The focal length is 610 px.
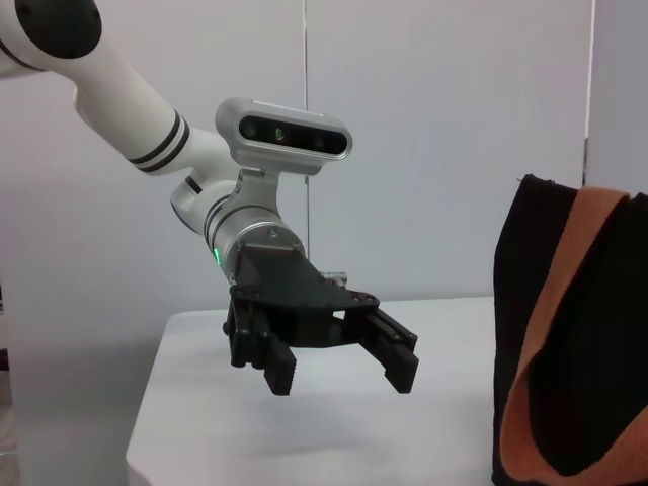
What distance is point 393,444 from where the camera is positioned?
0.44 metres

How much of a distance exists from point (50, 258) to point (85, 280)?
0.164 ft

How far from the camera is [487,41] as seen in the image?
82.8 cm

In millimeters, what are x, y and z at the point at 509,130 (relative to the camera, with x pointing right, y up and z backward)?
(248, 159, -856)

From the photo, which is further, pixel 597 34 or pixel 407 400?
pixel 597 34

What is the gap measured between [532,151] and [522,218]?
518mm

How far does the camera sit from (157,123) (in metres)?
0.50

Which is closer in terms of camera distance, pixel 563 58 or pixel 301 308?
pixel 301 308

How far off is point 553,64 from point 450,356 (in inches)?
18.28

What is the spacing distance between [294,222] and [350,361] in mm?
272

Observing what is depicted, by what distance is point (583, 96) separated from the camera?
86.5 centimetres

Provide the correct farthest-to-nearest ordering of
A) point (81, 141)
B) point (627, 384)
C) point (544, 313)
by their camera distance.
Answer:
1. point (81, 141)
2. point (544, 313)
3. point (627, 384)

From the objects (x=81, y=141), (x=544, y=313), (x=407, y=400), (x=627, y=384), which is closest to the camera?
(x=627, y=384)

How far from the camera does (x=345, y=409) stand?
0.50 meters

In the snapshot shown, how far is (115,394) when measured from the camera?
816 millimetres

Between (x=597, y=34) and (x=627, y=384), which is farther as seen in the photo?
(x=597, y=34)

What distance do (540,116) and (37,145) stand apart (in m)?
0.66

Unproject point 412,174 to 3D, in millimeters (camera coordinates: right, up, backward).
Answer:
(112, 96, -843)

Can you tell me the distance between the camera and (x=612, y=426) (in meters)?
0.28

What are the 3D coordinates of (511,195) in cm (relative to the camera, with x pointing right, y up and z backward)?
(25.7, 6.9, -87.3)

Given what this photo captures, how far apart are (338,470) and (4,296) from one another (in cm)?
55.7

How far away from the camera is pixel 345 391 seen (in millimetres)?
536

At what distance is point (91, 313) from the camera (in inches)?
31.20
